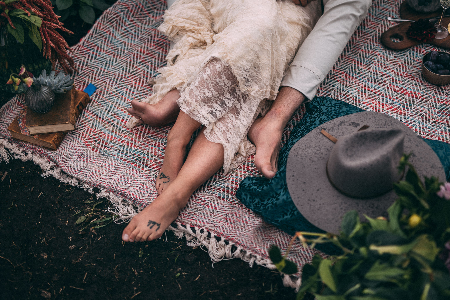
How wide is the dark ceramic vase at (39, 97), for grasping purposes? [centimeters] 8.2 centimeters.
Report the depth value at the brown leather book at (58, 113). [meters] 0.989 meters.
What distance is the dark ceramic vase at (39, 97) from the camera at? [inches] 36.8 inches.
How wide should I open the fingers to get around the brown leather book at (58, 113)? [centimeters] 11.2 centimeters.
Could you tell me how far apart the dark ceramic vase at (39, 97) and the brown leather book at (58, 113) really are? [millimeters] 71 millimeters.
